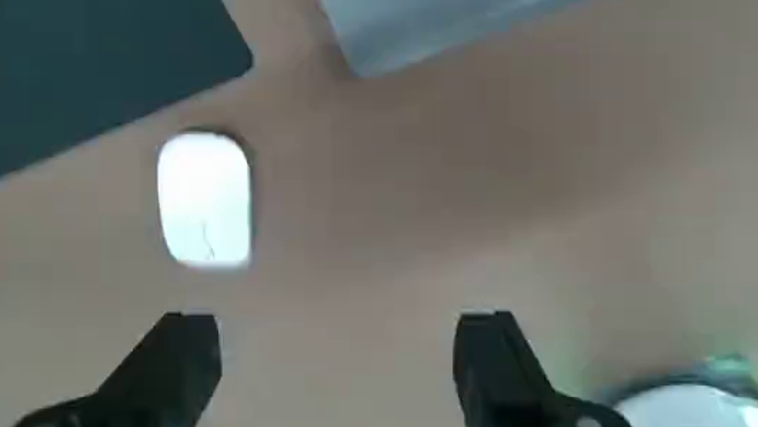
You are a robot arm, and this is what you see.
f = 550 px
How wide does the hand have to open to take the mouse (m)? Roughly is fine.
0.06 m
